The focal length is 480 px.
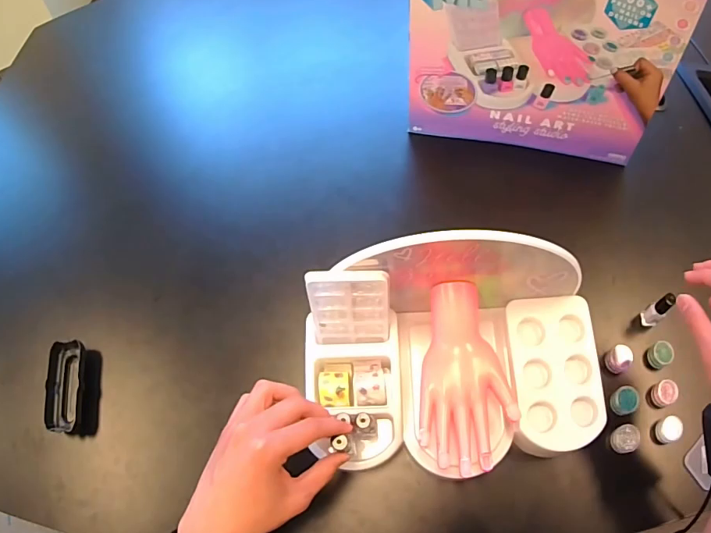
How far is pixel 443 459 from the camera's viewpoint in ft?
1.244

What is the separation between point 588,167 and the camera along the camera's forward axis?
599 mm

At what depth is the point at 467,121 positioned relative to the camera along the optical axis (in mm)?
587

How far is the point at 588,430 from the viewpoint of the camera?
1.309ft

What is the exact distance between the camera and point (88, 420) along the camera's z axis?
0.477 meters

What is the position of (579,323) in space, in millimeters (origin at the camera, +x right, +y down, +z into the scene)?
(224, 56, 441)

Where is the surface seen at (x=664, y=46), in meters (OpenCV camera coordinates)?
(0.331, -0.245, 0.402)

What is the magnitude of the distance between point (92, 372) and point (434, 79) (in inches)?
21.15

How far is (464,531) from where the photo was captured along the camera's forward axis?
0.405 m

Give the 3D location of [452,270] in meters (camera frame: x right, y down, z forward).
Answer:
(0.091, 0.003, 0.442)

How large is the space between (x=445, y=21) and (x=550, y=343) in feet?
1.154

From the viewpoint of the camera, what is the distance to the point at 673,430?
0.409m

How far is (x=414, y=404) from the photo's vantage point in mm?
436

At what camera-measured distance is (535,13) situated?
16.52 inches
